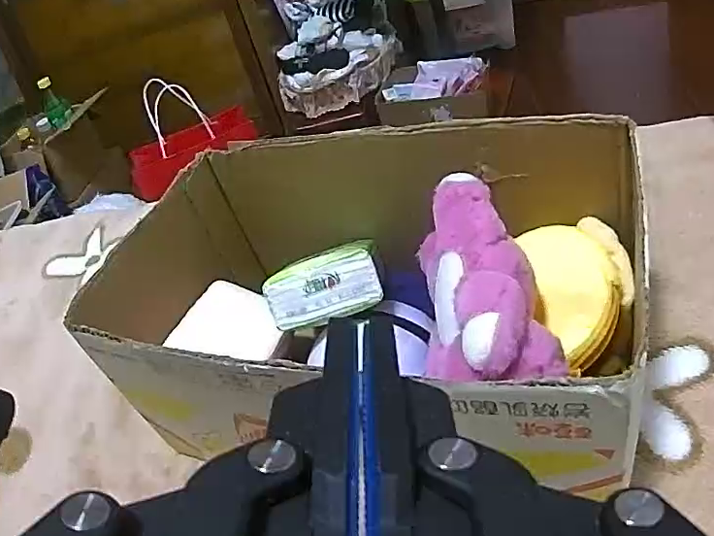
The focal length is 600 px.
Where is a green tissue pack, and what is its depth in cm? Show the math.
Position in the image: (320, 281)
Opposite edges: (267, 307), (377, 269)
Span in the image = √((377 − 267)² + (307 − 269)²) = 116 px
Actual span ≈ 5.5 cm
Distance from the camera = focal length × actual span / span in the image = 600 × 5.5 / 116 = 28.4 cm
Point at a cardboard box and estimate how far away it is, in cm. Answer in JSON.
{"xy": [553, 421], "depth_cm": 16.7}
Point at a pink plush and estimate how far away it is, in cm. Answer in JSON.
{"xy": [476, 295], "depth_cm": 20.9}
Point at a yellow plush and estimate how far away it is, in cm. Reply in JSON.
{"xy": [582, 286], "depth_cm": 24.8}
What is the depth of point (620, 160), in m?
0.260
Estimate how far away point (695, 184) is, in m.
0.349
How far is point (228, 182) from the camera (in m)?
0.354
